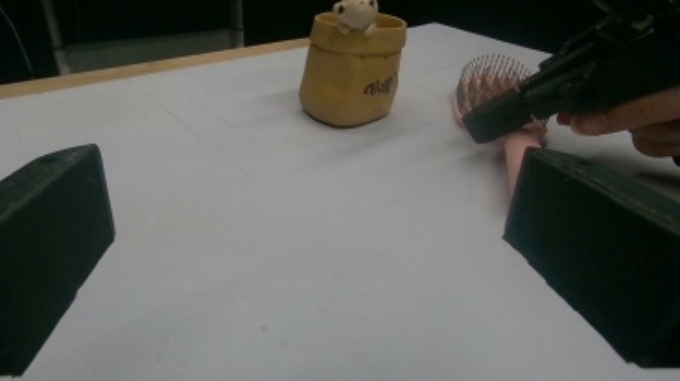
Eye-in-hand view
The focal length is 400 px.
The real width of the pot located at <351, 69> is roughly 3.0 in.
